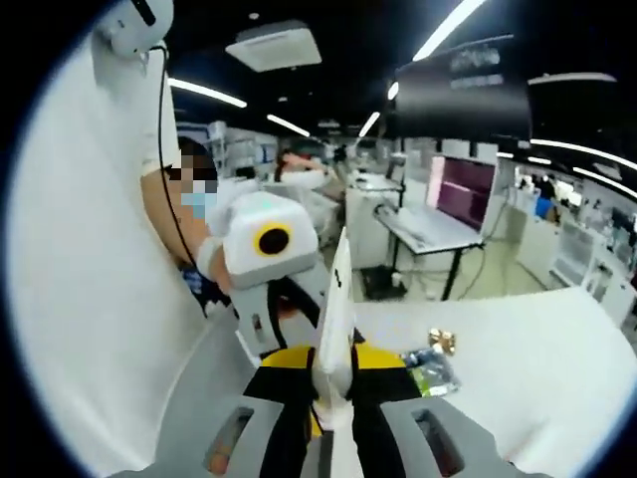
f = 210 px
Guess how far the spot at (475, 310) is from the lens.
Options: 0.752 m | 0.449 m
0.449 m

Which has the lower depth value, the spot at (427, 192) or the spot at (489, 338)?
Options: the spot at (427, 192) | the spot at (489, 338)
the spot at (489, 338)

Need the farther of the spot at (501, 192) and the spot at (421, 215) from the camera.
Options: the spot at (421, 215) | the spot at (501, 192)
the spot at (501, 192)

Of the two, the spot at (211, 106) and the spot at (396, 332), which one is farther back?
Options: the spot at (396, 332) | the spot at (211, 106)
the spot at (211, 106)

